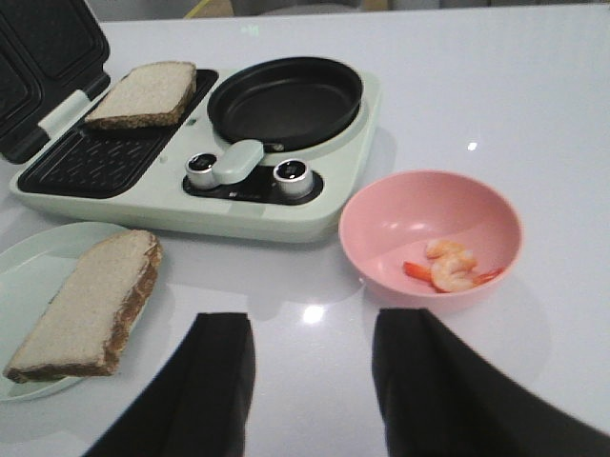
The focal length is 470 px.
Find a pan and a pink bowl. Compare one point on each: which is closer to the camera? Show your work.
Pan: at (291, 104), depth ≈ 51.7 cm
Pink bowl: at (410, 208), depth ≈ 40.4 cm
Compare the depths: 40.4 < 51.7
Closer: pink bowl
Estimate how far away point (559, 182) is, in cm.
44.9
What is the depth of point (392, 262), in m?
0.395
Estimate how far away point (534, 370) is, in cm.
32.4
